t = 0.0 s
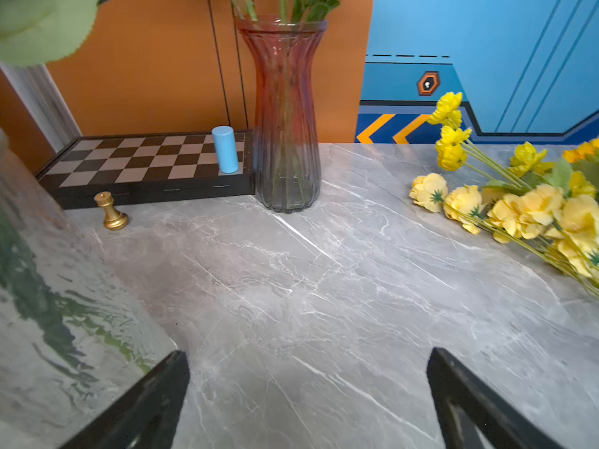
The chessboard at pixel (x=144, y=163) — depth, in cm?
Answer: 40.5 cm
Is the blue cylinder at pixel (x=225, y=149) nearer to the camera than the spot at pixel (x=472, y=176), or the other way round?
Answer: the blue cylinder at pixel (x=225, y=149)
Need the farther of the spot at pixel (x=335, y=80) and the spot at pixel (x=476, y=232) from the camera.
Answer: the spot at pixel (x=335, y=80)
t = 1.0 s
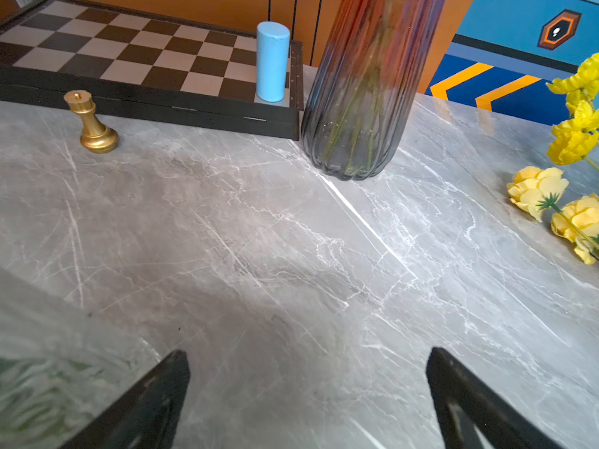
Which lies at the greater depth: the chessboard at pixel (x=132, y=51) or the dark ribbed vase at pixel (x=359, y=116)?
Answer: the chessboard
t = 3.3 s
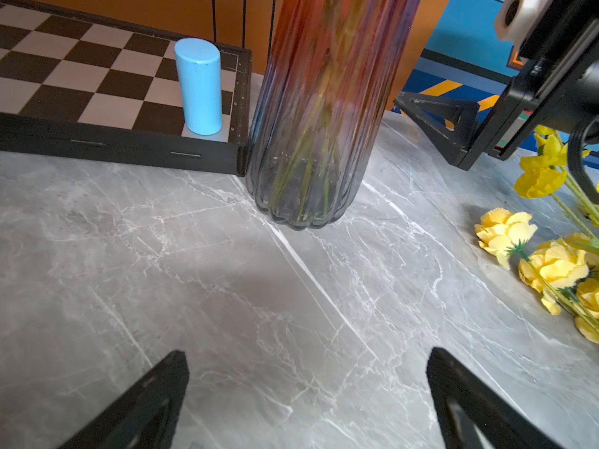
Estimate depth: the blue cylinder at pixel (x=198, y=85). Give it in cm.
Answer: 17.9 cm
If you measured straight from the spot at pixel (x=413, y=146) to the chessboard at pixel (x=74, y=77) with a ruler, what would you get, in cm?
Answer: 36.7 cm
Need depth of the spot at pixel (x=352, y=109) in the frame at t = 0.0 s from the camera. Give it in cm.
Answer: 51.9 cm
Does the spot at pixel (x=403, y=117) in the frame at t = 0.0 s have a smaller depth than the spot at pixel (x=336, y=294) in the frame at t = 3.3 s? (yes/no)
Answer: no
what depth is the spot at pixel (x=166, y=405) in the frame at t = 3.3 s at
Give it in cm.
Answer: 8.3 cm
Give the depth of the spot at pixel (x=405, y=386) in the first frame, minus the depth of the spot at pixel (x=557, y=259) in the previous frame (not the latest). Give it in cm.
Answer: -3.6 cm
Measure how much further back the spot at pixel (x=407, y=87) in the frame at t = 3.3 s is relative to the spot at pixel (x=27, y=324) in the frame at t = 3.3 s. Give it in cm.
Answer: 21.4 cm
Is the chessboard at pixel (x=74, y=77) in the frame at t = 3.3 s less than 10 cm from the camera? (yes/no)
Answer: no
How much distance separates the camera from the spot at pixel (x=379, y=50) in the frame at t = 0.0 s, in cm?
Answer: 45.6 cm
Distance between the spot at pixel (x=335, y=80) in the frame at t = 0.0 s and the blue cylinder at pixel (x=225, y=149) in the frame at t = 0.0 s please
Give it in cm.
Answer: 26.9 cm
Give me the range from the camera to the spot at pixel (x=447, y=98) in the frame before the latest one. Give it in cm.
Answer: 42.2 cm
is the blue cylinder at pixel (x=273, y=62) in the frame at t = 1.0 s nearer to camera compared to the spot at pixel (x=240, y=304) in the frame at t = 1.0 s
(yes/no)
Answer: no
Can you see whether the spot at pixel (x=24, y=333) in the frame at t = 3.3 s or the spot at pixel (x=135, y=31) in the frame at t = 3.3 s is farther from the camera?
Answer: the spot at pixel (x=135, y=31) in the frame at t = 3.3 s
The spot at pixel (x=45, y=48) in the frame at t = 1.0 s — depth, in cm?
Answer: 25.4 cm
